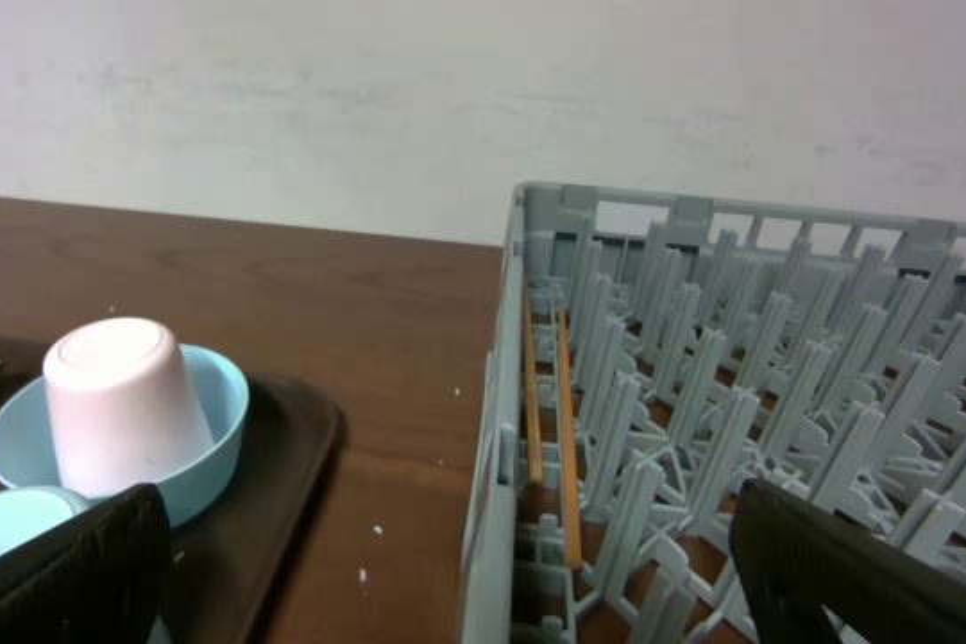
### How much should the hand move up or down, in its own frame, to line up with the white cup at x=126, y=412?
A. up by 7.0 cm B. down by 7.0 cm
B

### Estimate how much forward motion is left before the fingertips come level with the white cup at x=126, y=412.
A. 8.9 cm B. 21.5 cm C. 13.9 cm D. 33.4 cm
C

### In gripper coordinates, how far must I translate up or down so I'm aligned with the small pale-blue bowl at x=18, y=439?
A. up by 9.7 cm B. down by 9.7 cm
B

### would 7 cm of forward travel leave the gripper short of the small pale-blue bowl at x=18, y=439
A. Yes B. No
A

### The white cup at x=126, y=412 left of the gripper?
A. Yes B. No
A

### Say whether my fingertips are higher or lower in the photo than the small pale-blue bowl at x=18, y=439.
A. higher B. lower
B

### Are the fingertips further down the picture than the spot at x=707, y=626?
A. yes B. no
B

